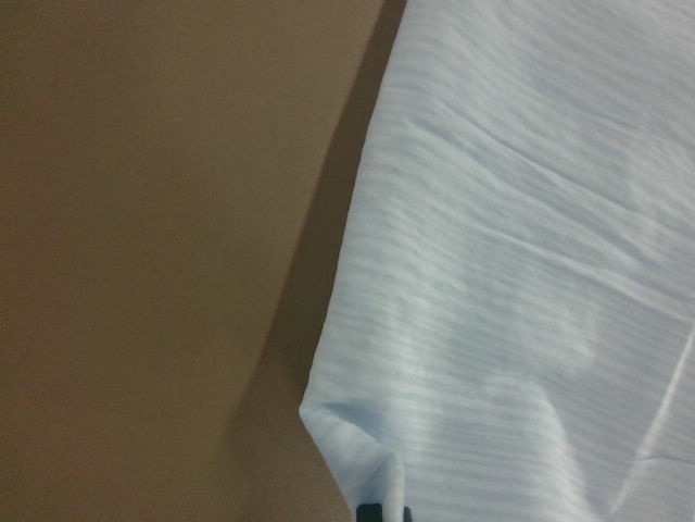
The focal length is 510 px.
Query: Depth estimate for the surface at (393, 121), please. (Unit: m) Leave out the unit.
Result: 0.188
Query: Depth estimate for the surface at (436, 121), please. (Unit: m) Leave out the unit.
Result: 0.191
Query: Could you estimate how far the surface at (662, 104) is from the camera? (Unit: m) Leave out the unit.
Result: 0.209
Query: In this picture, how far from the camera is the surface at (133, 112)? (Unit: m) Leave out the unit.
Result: 0.170
